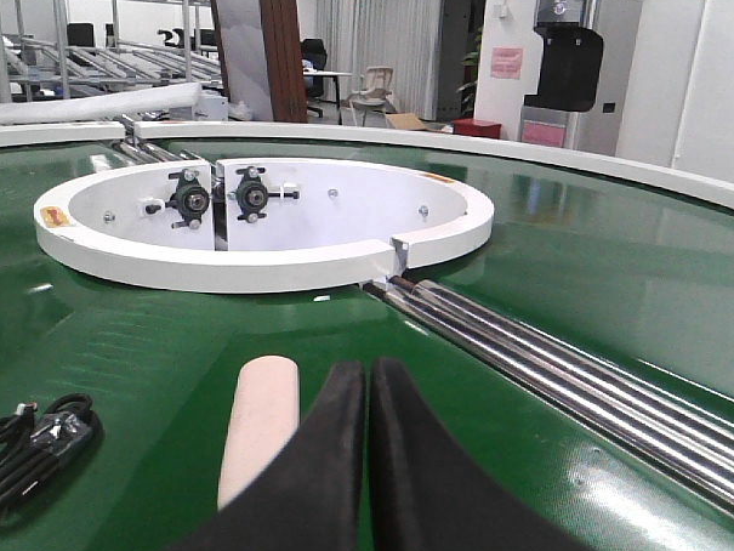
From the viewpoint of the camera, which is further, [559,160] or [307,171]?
[559,160]

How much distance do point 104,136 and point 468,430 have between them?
1.302 metres

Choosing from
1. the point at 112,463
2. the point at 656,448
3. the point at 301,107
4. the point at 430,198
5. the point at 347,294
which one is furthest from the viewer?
the point at 301,107

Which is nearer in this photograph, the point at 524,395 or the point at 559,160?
the point at 524,395

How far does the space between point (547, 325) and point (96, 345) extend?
1.390 feet

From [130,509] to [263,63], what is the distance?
1886mm

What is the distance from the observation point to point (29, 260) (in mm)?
693

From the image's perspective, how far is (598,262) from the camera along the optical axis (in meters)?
0.797

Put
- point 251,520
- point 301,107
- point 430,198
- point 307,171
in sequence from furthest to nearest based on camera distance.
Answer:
point 301,107, point 307,171, point 430,198, point 251,520

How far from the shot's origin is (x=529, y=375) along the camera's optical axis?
51.1 centimetres

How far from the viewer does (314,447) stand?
0.278ft

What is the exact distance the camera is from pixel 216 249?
1128mm

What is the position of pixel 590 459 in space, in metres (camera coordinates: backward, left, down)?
(-0.412, -0.150, 0.124)

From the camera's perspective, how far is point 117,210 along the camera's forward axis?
93.7 cm

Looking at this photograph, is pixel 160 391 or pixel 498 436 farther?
pixel 160 391

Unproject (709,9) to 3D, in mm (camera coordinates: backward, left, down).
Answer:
(-2957, -1695, -1323)

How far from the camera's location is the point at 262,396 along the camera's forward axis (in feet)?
1.178

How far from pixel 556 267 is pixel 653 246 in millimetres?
201

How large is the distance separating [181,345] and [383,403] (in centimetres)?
46.0

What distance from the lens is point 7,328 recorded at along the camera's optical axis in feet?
1.775

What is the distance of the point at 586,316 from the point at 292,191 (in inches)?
26.12

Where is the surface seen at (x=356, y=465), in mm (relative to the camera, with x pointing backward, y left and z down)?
(-90, 2, 28)

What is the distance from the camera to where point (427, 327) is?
23.34 inches
